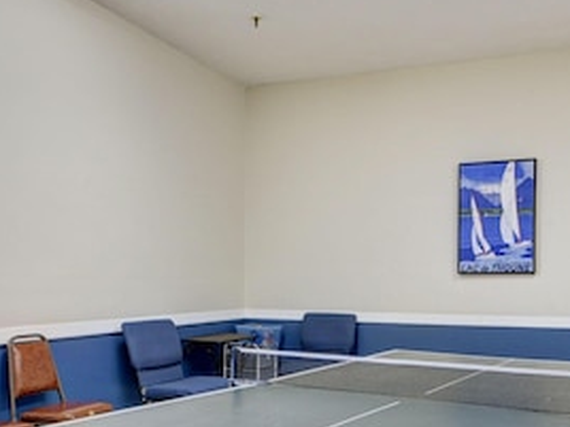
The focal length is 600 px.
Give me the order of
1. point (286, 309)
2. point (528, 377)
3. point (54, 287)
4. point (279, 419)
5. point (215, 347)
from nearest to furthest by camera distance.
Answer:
1. point (279, 419)
2. point (528, 377)
3. point (54, 287)
4. point (215, 347)
5. point (286, 309)

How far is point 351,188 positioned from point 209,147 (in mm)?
1350

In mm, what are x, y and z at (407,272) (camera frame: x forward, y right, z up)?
(5323, 1119, -544)

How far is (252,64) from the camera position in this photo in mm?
5596

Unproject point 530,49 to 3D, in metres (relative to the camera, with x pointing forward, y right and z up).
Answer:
(4.90, 2.06, 1.36)

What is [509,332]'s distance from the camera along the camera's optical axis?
15.6 feet

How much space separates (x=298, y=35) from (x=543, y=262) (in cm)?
269

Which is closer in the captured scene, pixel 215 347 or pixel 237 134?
pixel 215 347

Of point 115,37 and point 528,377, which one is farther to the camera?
point 115,37

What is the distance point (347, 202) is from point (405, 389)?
327cm

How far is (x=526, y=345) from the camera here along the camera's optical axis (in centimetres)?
468

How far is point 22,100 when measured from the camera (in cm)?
400

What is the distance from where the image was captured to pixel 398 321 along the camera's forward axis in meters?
5.25

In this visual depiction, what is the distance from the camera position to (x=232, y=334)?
5.26 meters

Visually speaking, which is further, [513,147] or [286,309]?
[286,309]

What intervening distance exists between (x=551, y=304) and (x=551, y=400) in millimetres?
2715

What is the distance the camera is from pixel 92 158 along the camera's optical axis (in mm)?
4457

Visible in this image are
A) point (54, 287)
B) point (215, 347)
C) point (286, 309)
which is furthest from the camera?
point (286, 309)

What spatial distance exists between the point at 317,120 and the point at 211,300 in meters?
1.98

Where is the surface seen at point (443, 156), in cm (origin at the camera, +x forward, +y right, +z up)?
(526, 142, 50)

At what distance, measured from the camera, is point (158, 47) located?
509cm

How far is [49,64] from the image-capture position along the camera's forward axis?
13.7 ft

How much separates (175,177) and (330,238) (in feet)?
4.97
